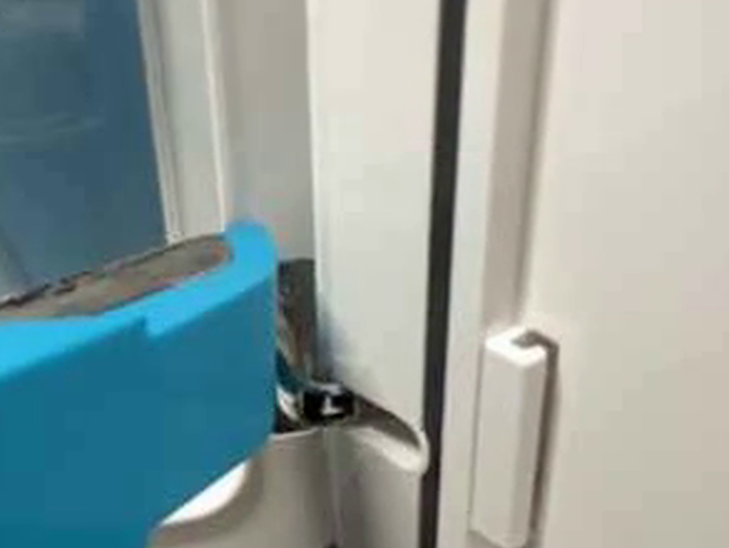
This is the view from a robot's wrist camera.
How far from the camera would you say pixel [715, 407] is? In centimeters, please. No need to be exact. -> ~13 cm
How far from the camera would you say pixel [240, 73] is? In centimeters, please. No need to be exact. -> ~16 cm
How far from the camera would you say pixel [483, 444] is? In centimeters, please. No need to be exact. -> ~15 cm
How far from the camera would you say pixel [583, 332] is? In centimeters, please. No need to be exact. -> ~14 cm
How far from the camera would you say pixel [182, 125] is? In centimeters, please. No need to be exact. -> ~22 cm
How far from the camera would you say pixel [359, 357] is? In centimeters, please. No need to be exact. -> ~17 cm
